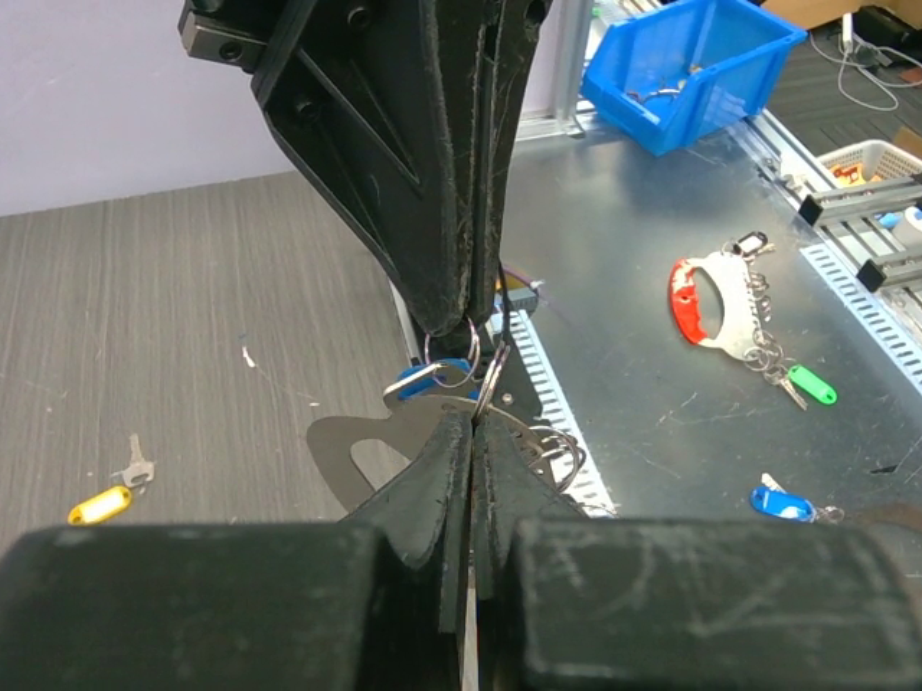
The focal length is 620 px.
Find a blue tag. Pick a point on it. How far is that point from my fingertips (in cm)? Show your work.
Where the fingertips would meet: pixel (469, 424), depth ≈ 14.9 cm
Blue tag: pixel (778, 504), depth ≈ 51.7 cm
Ahead = object depth - fingertip depth = 51.7 - 14.9 = 36.8 cm
Right of the fingertips ≈ 25.3 cm
Down from the fingertips ≈ 11.2 cm
Distance = sqrt(ahead^2 + right^2 + down^2) = sqrt(36.8^2 + 25.3^2 + 11.2^2) = 46.0 cm
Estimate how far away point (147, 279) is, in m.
0.664
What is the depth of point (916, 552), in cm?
50.0
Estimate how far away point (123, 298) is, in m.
0.648
